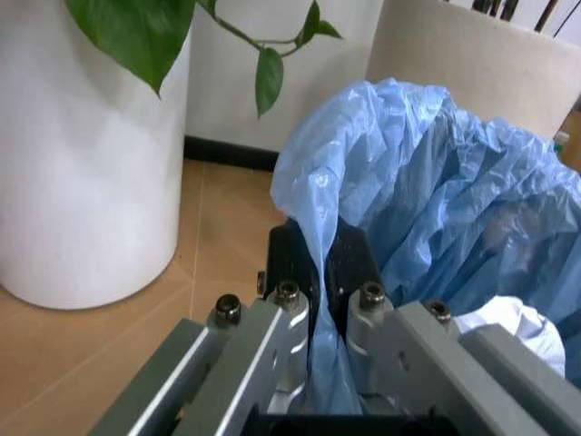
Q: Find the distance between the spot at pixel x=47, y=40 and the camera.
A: 14 inches.
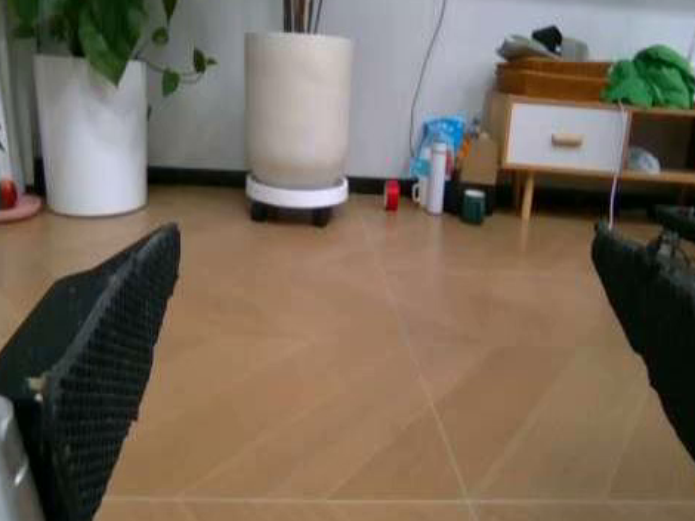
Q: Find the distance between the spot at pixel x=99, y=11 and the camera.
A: 57 inches.
